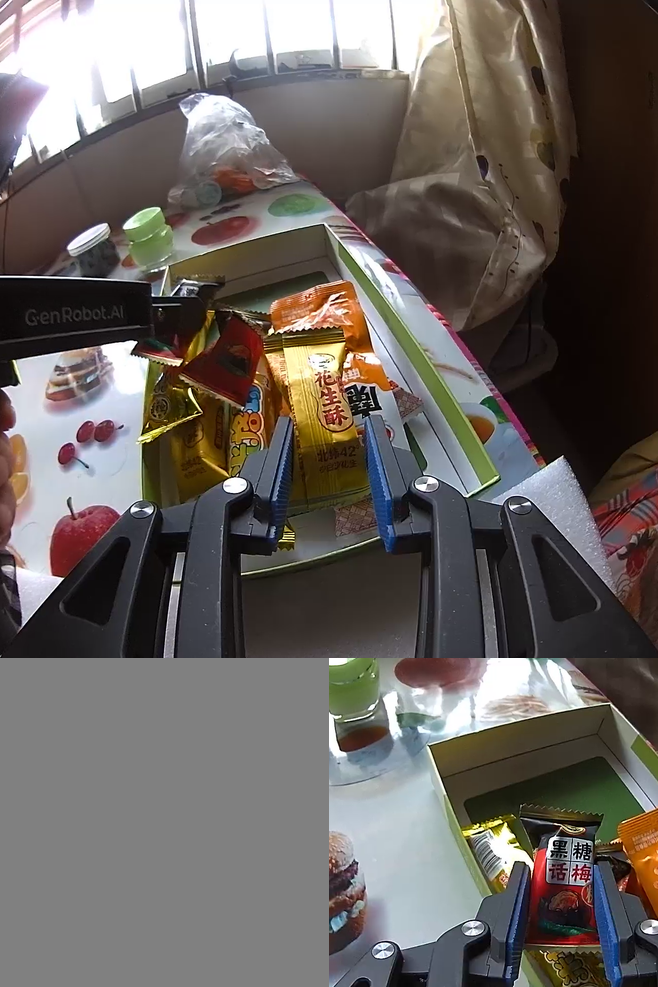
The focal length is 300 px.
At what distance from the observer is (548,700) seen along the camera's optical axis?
0.262 meters

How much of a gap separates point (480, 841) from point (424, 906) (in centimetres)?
5.1

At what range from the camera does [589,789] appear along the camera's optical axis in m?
0.209

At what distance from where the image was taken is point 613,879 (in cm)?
10.0

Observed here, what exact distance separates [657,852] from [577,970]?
85 millimetres

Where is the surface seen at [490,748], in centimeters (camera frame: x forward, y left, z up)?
(19.7, 0.3, 4.9)

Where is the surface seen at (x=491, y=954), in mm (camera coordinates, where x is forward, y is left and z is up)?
(78, 2, -36)

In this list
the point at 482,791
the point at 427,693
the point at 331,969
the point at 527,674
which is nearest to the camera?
the point at 331,969

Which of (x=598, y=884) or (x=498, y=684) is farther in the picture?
(x=498, y=684)

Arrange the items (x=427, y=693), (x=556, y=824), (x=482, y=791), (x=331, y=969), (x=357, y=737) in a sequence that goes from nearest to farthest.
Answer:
(x=556, y=824), (x=331, y=969), (x=482, y=791), (x=357, y=737), (x=427, y=693)

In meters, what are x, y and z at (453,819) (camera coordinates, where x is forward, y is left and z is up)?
(0.158, 0.021, 0.001)

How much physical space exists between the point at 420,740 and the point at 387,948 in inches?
7.19

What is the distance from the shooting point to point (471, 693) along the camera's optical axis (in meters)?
0.261

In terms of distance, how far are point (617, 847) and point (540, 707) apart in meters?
0.159

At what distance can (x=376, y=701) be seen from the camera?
240 millimetres

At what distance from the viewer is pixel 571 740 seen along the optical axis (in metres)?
0.228

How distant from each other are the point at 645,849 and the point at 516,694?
0.187 metres

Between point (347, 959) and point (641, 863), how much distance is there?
177mm

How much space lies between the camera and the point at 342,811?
0.193 meters

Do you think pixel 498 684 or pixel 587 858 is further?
pixel 498 684

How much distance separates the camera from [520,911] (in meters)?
0.091

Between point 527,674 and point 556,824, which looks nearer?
point 556,824

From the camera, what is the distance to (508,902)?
0.095 m
